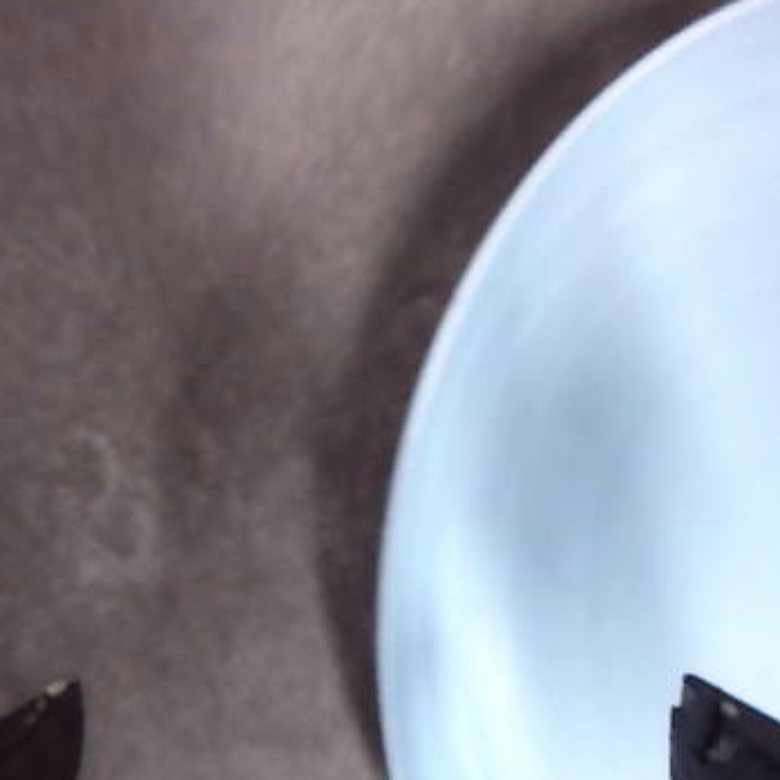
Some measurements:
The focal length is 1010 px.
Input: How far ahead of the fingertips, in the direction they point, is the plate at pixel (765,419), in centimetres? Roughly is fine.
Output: 5 cm
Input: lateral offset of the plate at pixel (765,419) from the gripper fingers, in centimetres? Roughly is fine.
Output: 7 cm right
